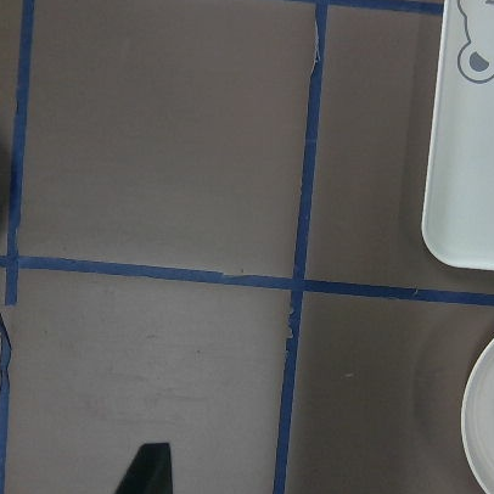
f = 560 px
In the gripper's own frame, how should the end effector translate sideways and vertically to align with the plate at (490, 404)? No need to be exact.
right 15 cm; down 10 cm

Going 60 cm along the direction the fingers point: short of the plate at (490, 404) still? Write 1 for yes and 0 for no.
0

